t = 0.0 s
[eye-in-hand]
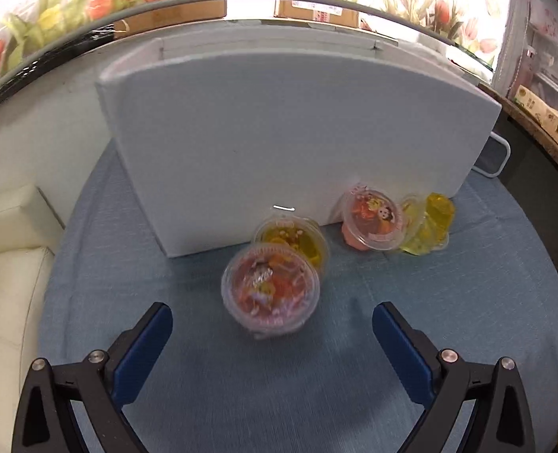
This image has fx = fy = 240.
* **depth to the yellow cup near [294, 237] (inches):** 5.1
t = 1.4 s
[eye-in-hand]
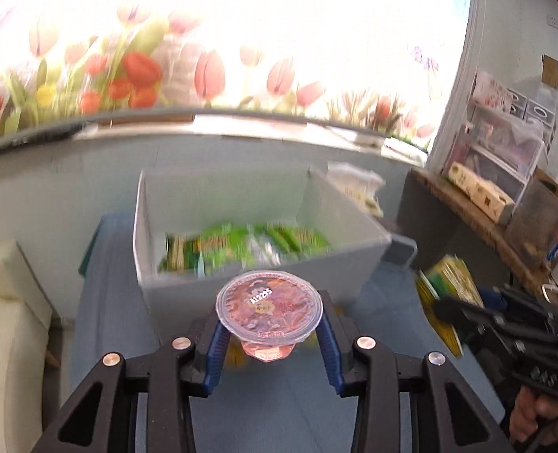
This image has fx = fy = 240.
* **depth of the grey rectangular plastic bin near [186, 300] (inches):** 7.5
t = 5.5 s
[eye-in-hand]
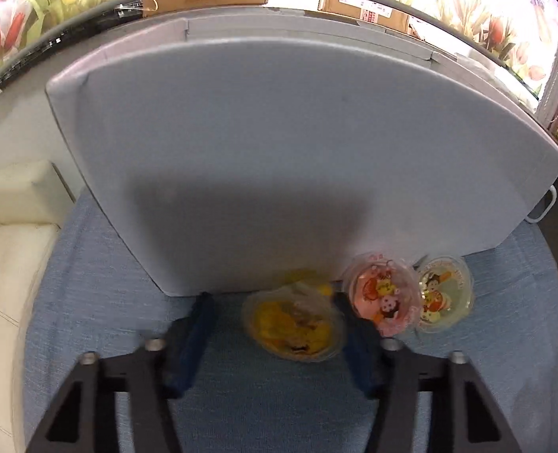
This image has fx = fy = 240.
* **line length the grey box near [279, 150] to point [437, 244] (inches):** 4.5
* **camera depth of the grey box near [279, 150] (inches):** 2.3
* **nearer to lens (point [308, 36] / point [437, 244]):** point [437, 244]
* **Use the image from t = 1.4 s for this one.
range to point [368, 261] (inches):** 11.6
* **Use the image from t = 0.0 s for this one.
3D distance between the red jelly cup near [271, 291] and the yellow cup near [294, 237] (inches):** 1.3
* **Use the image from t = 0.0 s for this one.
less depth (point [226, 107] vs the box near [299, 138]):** point [226, 107]
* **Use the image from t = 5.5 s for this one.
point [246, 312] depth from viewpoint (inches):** 4.6
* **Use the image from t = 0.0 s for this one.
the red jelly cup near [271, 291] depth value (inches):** 4.4
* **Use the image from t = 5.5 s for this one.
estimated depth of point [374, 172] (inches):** 2.7
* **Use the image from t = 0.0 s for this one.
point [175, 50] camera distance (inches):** 7.8
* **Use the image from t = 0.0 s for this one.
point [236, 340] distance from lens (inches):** 4.8
